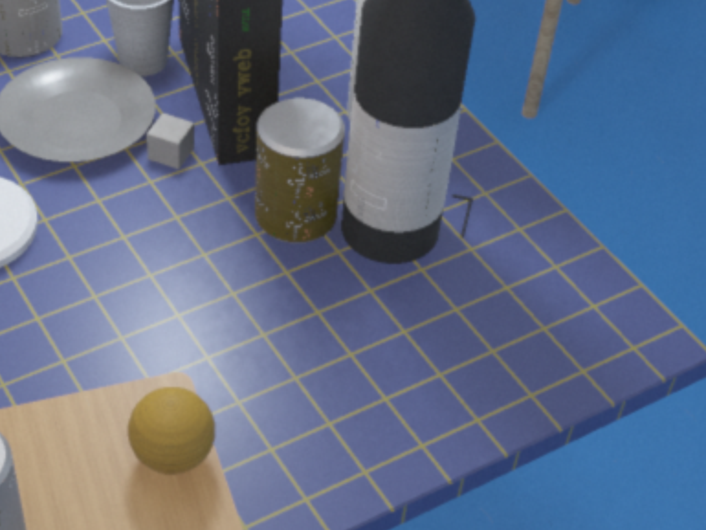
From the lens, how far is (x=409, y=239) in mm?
1200

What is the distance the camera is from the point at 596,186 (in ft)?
8.140

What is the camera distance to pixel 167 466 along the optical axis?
1.011 metres

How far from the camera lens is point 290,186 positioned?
117.4 cm

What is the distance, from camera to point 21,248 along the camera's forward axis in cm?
118.4

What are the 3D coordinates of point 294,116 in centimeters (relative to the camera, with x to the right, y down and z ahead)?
(-5.0, -12.6, 117.7)

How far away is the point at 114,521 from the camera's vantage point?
1012 millimetres

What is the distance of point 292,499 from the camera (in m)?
1.039

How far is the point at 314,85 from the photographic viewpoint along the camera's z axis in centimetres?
138.2

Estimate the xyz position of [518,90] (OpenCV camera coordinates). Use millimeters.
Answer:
(309, -327, 2651)

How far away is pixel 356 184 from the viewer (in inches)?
46.25

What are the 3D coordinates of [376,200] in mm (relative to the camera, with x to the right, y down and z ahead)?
(20, -54, 1169)
